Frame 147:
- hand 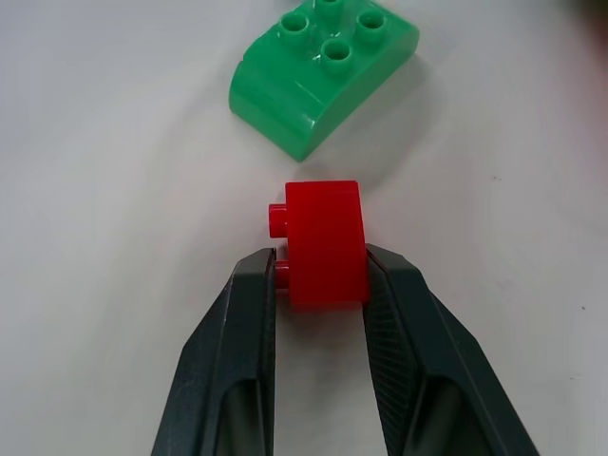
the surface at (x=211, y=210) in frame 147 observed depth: 5 in
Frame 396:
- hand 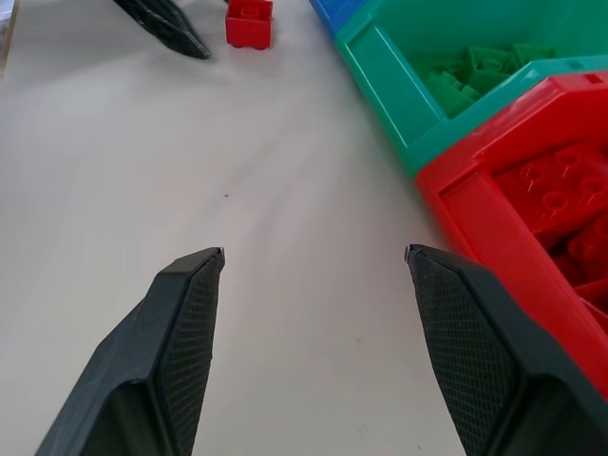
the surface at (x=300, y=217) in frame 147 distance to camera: 4 in
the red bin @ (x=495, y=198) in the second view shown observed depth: 6 in
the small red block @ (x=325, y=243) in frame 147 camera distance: 3 in
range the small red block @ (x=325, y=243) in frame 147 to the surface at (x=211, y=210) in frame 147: 2 in
